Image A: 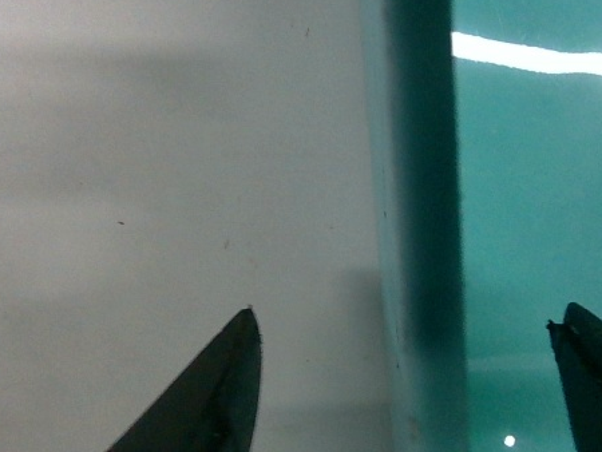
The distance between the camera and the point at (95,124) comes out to 0.14 meters.
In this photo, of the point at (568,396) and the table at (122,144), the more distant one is the table at (122,144).
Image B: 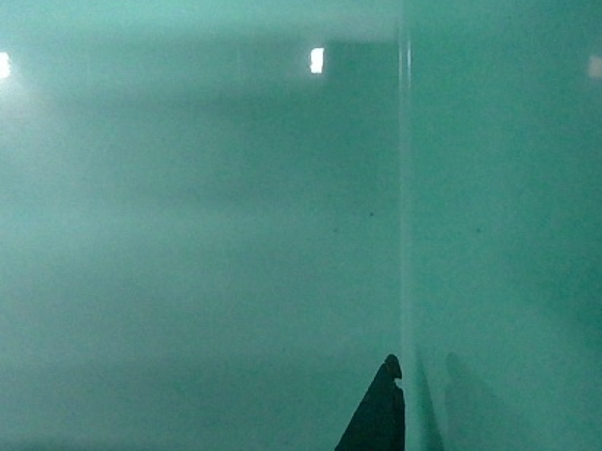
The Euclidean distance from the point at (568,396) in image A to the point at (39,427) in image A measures 0.14 meters.
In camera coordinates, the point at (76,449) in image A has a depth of 0.16 meters.
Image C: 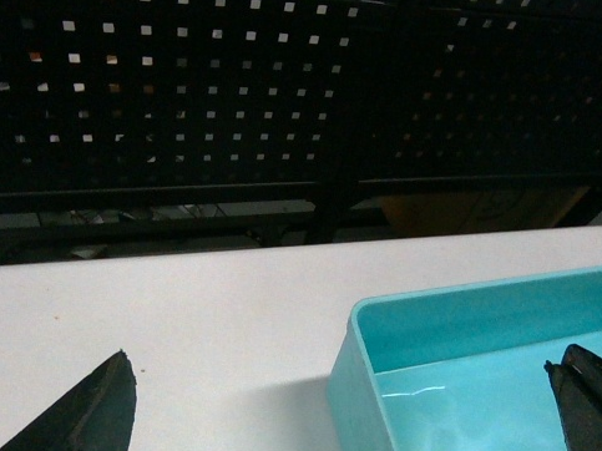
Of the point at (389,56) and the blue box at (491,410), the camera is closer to the blue box at (491,410).
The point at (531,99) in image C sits 0.76 meters from the camera.
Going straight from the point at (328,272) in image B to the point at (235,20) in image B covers 0.05 meters.
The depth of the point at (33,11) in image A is 0.14 meters.
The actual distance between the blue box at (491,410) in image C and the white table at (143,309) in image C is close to 0.26 meters.
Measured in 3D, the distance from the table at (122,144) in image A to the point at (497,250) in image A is 0.10 meters.
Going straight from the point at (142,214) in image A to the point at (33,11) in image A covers 0.06 meters.
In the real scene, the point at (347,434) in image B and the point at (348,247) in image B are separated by 0.05 meters, point to point.
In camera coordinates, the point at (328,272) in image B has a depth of 0.12 meters.
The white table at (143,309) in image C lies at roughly 0.36 meters from the camera.
